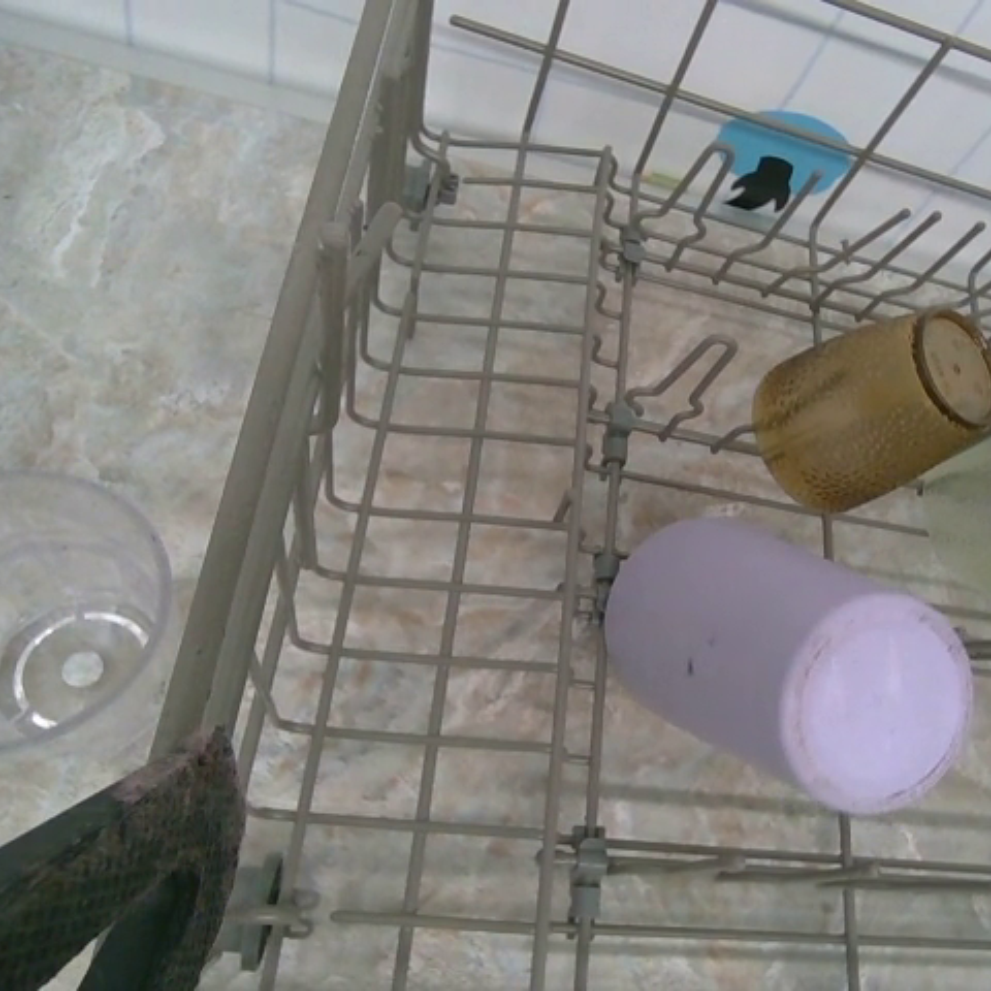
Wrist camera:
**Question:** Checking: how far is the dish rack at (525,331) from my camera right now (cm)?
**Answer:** It's 42.5 cm away.

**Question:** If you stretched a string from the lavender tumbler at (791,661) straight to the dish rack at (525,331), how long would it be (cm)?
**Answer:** Somewhere around 26.4 cm.

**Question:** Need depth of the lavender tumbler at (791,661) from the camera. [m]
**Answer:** Approximately 0.216 m.

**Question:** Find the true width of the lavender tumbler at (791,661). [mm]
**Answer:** 64 mm or so.

